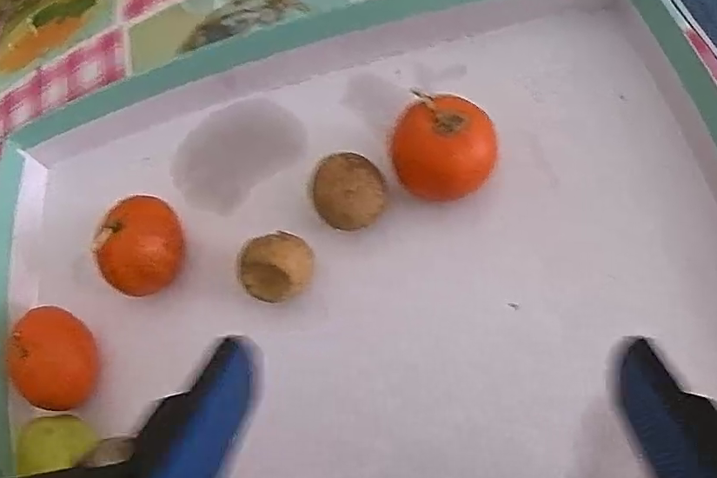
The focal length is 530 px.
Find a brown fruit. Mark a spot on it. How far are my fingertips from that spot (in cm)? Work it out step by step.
Where the fingertips would meet: pixel (435, 348), depth ≈ 12.9 cm
Brown fruit: pixel (348, 187), depth ≈ 17.0 cm
Forward = object depth - fingertip depth = 17.0 - 12.9 = 4.1 cm
Right of the fingertips ≈ -2.8 cm
Down from the fingertips ≈ -4.1 cm
Total distance = √(forward² + right² + down²) = √(4.1² + (-2.8)² + (-4.1)²) = 6.4 cm
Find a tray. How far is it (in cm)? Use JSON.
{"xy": [435, 379], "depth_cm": 16.4}
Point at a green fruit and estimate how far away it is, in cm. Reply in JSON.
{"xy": [49, 441], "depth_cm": 13.0}
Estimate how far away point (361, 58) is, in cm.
21.9
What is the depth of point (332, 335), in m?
0.173
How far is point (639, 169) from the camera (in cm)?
18.8
